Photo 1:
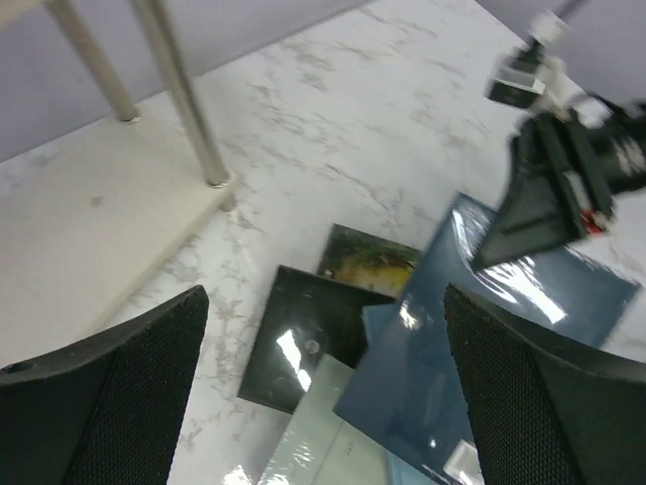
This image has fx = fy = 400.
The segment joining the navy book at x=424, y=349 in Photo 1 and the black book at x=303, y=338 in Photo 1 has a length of 157 millimetres.
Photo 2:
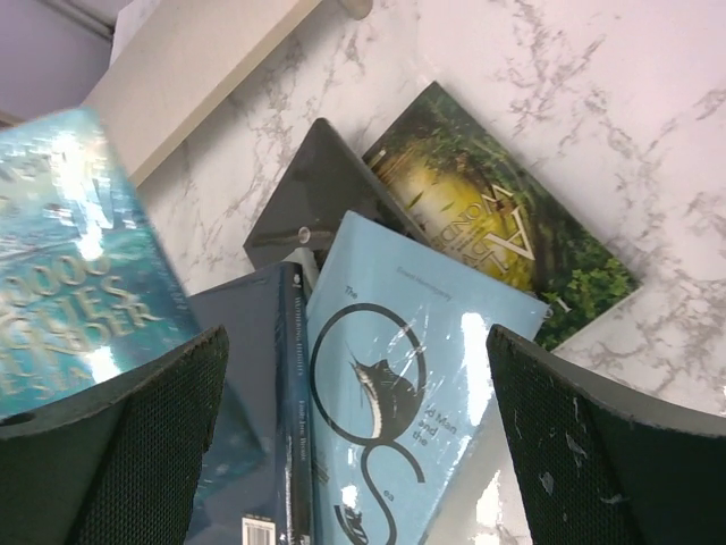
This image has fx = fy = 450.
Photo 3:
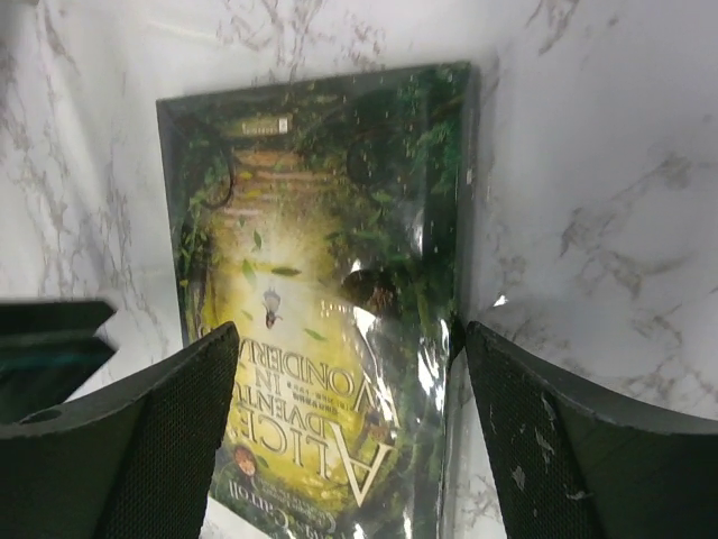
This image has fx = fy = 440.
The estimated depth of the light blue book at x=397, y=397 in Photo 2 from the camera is 275 millimetres.
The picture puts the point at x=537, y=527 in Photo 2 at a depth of 108 millimetres.
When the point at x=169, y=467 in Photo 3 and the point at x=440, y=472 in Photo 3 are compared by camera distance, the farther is the point at x=440, y=472 in Photo 3.
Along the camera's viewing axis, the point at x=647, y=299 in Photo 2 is 259 millimetres out.
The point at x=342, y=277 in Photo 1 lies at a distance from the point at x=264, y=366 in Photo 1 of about 138 millimetres.
